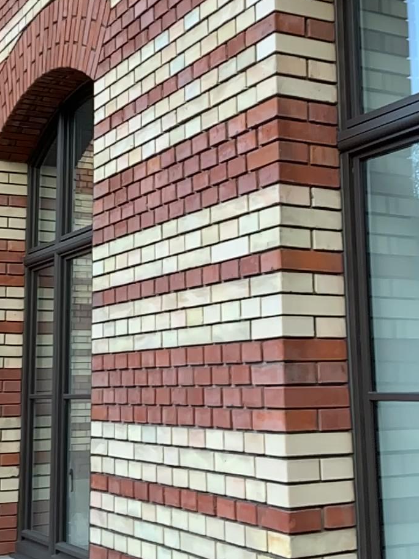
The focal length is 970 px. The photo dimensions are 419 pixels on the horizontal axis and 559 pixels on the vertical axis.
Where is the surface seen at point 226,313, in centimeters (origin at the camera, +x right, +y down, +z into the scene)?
(6, 11, 328)

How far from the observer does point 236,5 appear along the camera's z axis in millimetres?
3301

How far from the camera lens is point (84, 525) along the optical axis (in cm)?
443

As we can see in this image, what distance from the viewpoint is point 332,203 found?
3.00m

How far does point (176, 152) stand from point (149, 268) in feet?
1.56

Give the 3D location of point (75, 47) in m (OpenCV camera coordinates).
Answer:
(-0.67, -1.16, 4.80)

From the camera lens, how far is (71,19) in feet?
16.0

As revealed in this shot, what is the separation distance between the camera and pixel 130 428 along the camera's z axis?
12.9ft

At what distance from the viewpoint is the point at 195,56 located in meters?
3.56

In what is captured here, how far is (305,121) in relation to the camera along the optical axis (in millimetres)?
3061

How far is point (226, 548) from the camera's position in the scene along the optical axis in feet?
10.6

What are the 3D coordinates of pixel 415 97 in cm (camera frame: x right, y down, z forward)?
(64, -56, 298)

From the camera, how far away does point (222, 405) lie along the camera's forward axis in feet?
10.8
